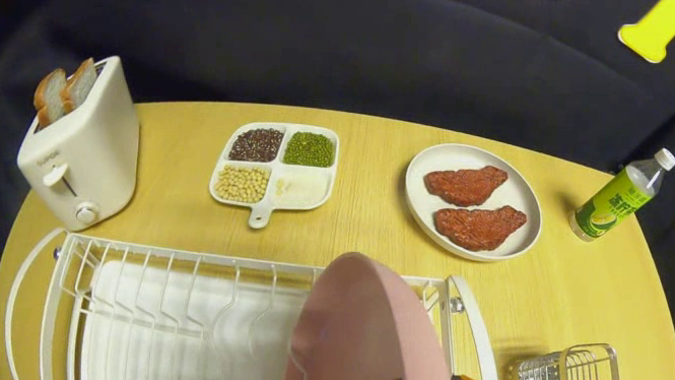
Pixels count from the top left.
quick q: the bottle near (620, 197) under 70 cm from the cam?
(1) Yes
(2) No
1
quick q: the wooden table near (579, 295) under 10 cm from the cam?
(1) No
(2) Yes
1
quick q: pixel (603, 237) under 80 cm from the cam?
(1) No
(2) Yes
2
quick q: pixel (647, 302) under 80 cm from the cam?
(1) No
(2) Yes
2
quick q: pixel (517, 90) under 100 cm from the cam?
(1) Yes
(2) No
1
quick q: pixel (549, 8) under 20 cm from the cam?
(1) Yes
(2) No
2
